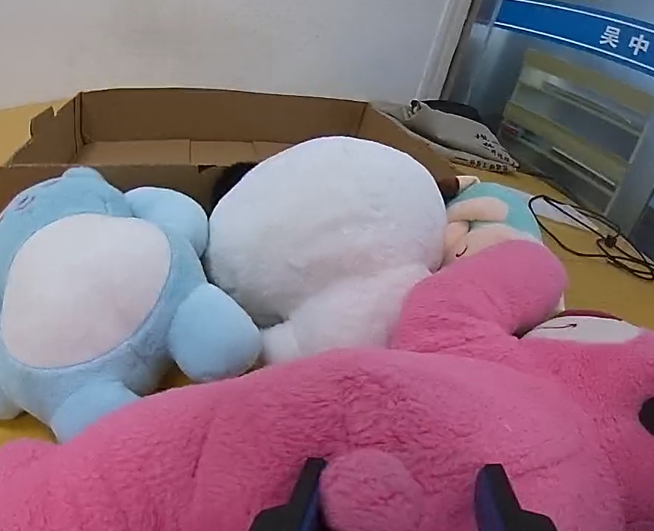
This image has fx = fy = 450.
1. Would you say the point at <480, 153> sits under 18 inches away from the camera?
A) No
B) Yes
A) No
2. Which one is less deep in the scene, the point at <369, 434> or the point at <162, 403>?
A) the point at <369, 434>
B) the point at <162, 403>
A) the point at <369, 434>
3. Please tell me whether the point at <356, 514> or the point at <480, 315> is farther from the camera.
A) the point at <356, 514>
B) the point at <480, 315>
B) the point at <480, 315>
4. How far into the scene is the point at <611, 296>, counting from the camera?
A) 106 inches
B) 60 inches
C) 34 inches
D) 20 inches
D) 20 inches
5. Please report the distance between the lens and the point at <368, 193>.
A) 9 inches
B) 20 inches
A) 9 inches
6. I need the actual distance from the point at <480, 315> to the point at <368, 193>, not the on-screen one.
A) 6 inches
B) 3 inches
B) 3 inches
